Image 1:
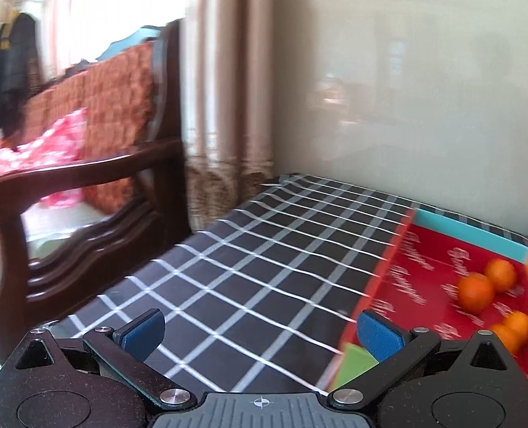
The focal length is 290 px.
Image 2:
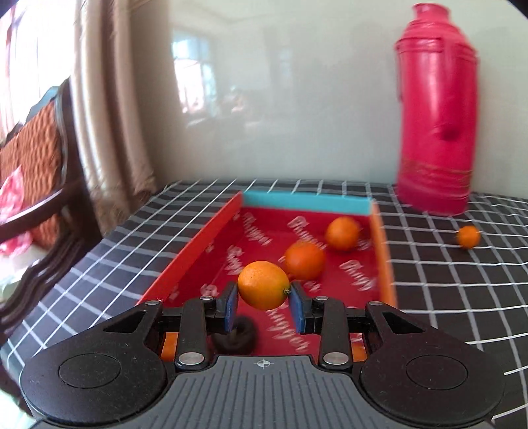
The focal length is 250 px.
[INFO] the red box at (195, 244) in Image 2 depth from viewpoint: 0.218m
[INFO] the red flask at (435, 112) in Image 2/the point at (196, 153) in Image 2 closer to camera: the red flask at (435, 112) in Image 2
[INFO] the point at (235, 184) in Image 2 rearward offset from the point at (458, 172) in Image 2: 0.218m
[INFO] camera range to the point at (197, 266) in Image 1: 0.301m
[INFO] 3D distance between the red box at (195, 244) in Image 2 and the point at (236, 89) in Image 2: 0.393m
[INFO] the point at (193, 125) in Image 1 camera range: 0.565m
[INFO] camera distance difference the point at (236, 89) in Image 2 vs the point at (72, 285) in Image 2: 0.214m
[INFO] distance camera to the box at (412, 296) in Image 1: 0.254m
